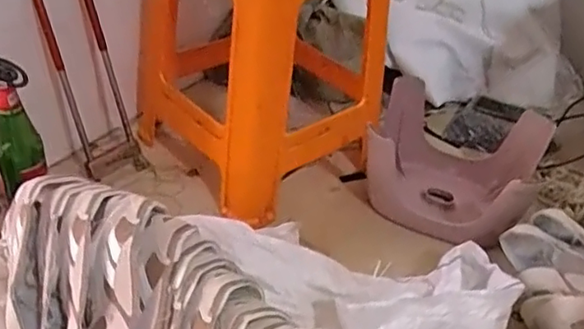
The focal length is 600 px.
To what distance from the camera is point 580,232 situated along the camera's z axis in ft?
3.035

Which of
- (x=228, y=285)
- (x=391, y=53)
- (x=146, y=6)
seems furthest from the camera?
(x=391, y=53)

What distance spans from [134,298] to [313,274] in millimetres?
270

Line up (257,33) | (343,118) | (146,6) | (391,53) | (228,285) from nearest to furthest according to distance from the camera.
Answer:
(228,285) → (257,33) → (343,118) → (146,6) → (391,53)

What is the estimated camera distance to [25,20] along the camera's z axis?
0.880m

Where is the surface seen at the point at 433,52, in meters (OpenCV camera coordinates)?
(0.320, -0.253, 1.347)

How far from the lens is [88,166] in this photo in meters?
1.013

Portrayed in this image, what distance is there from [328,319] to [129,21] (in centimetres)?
68.0

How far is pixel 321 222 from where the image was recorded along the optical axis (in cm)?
107.0

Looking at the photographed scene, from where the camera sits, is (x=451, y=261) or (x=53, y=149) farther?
(x=53, y=149)

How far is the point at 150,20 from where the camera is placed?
3.937ft

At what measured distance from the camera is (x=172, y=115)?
112.9 centimetres

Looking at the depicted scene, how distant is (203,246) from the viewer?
0.687 metres

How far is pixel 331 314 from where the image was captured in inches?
31.15

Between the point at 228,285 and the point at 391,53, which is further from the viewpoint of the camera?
the point at 391,53

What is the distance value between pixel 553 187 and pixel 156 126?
0.785m

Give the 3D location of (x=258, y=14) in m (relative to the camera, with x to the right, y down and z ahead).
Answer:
(-0.052, -0.233, 0.927)

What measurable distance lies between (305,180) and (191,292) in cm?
52.7

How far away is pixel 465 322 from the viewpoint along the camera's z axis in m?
0.748

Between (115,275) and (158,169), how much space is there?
47.0 centimetres

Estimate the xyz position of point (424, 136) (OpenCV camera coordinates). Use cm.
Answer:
(26.9, -5.7, 120.9)

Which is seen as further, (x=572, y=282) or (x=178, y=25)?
(x=178, y=25)

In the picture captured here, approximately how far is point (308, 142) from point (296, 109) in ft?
0.789
